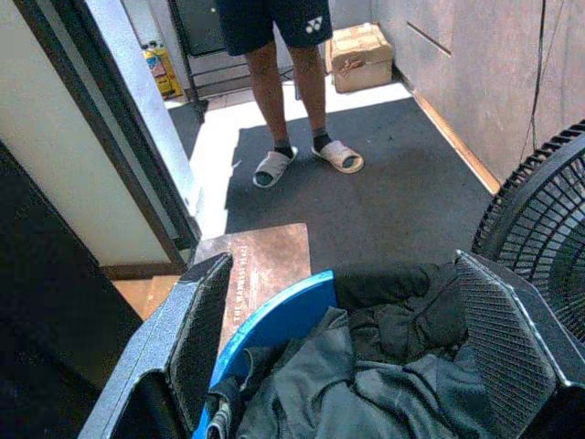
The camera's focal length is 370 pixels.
Along the viewing direction, how far away is the dark clothes @ <384, 385>, in mm? -> 334
the surface at <62, 119> further from lens than the surface at <547, 402>
(yes/no) -> Yes.
Quick check: how far is the dark clothes @ <384, 385> from the surface at <517, 422>, in mm? -> 278
Quick one: depth of the surface at <517, 422>, in mm? -> 79
Compared with the surface at <519, 200>, is the surface at <109, 169> closer to the camera? (yes/no) -> No.
In this picture, how far from the camera is the surface at <567, 185>, in mm? -> 340
Judge whether the surface at <251, 250> lies more than 500 mm away from the camera. (yes/no) -> Yes.
